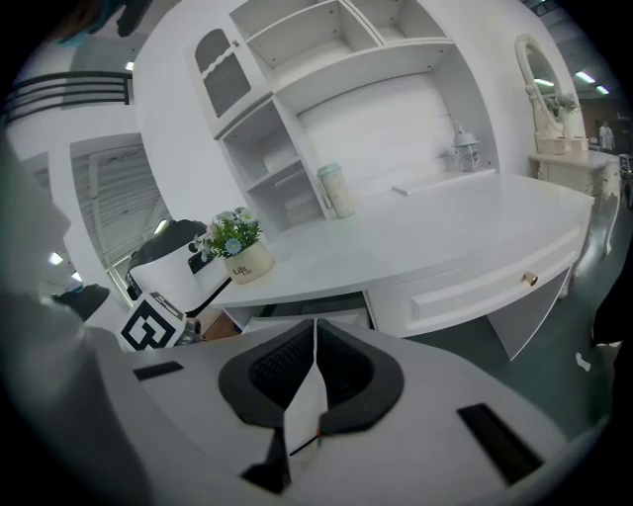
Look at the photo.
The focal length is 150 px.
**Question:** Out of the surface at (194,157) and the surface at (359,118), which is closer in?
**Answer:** The surface at (359,118).

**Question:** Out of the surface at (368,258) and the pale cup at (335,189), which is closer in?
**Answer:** The surface at (368,258).

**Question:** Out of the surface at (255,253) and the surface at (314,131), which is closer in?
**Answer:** The surface at (255,253).

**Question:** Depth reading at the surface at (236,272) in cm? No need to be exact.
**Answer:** 35 cm.

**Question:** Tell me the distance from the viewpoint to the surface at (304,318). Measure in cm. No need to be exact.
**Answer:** 34 cm.

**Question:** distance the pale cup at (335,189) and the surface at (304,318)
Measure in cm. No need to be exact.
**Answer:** 41 cm.

